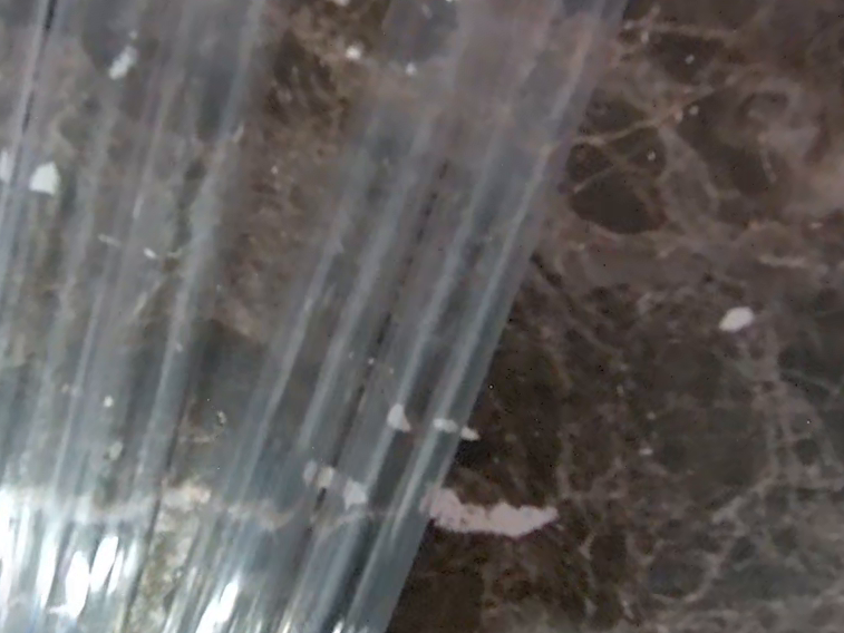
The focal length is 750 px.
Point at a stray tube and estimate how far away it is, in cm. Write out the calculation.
Position in the image: (284, 607)
Edges: (261, 385), (449, 461)
Apparent size = sqrt((449 - 261)^2 + (461 - 385)^2) = 203 px
True size: about 3.0 cm
Distance from the camera = focal length * true size / apparent size = 750 * 3.0 / 203 = 11.1 cm
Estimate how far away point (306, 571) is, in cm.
11.5
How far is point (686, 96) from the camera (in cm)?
10.1
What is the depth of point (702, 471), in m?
0.109
